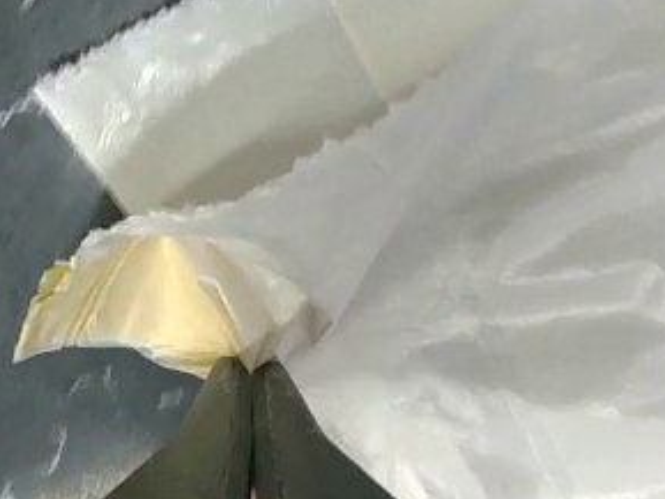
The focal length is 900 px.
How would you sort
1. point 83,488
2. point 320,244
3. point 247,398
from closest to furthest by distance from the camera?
1. point 247,398
2. point 320,244
3. point 83,488

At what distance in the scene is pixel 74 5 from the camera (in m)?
0.128

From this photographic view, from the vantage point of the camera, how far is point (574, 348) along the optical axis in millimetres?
151

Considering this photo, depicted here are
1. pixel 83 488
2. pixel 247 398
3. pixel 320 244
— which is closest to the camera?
pixel 247 398

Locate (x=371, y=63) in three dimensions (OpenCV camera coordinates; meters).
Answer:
(0.005, -0.027, 0.130)

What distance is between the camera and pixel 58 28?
0.427 ft

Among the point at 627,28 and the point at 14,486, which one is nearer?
the point at 627,28

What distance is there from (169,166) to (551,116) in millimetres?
58

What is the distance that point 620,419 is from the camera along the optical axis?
0.519 ft

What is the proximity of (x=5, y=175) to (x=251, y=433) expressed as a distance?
66 mm

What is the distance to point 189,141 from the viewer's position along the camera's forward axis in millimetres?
138

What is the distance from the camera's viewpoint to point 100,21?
0.129 meters

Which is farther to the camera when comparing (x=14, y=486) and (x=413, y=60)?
(x=14, y=486)

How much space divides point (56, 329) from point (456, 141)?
74mm

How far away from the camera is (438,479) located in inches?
6.52

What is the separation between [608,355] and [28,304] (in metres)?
0.099

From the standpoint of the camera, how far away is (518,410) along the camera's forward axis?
159 millimetres

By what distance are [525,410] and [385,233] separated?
0.140ft

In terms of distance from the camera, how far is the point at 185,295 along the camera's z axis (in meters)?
0.140

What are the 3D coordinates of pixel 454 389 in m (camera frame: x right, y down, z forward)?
(0.021, 0.024, 0.157)

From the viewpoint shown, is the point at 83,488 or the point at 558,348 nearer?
the point at 558,348

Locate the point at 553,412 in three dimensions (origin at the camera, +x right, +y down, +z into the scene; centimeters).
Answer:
(3.8, 2.8, 15.8)

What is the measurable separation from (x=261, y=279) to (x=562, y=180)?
4.8 cm
